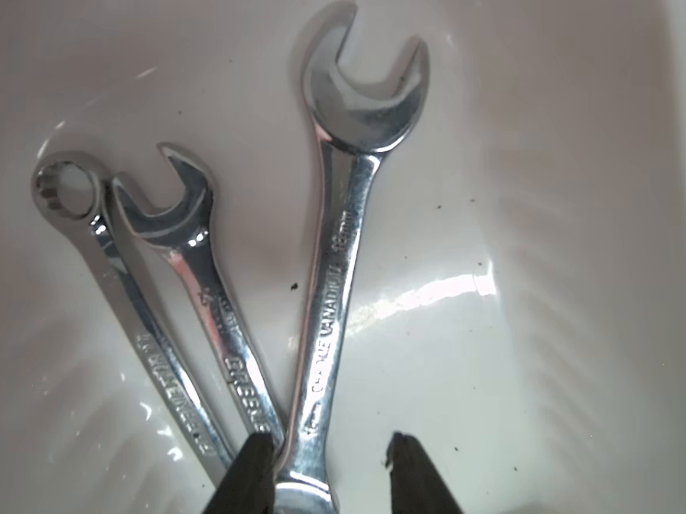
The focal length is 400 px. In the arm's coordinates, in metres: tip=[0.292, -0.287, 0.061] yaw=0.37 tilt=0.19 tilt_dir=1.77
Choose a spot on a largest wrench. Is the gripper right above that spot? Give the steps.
Largest wrench: at (339, 266)
Spot straight below the gripper: (325, 353)
Offset right in the image ≈ 0.005 m
Offset up in the image ≈ 0.029 m
Image right, in the arm's axes = (cos(yaw), sin(yaw)) = (cos(0.37), sin(0.37)) = (0.932, 0.362)
Image up, in the arm's axes = (-sin(yaw), cos(yaw)) = (-0.362, 0.932)
Move = offset right · image right + offset up · image up = 0.005 · (0.932, 0.362) + 0.029 · (-0.362, 0.932) = (-0.006, 0.029) m
New position = tip + move = (0.292, -0.287) + (-0.006, 0.029) = (0.286, -0.258) m
Distance to move = √((-0.006)² + 0.029²) = 0.030 m
Lined up (within 0.02 m)? 0.030 ≥ 0.02, so no
